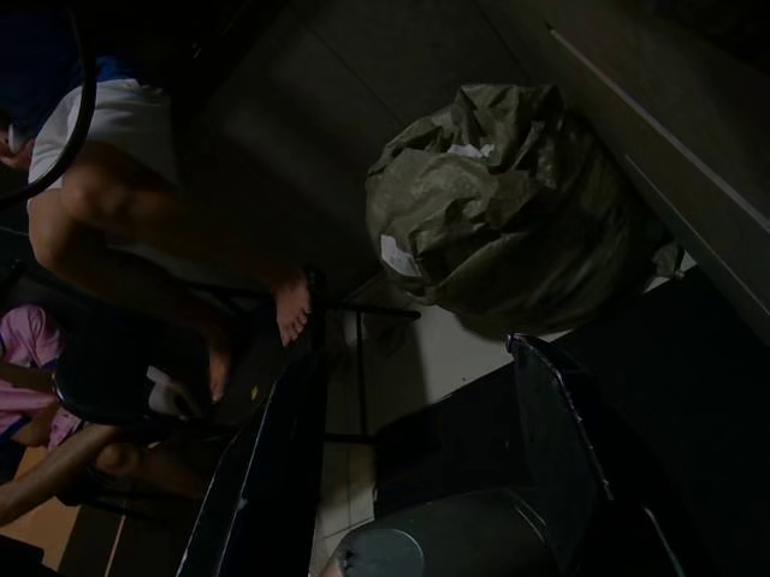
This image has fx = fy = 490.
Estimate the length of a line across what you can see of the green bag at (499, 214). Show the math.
Actual size ≈ 56.6 cm
Endpoints: (427, 116), (579, 323)
Apparent size = √((579 − 427)² + (323 − 116)²) = 257 px
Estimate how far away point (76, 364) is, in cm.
103.2
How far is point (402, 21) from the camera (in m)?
1.062
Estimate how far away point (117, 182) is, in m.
0.908
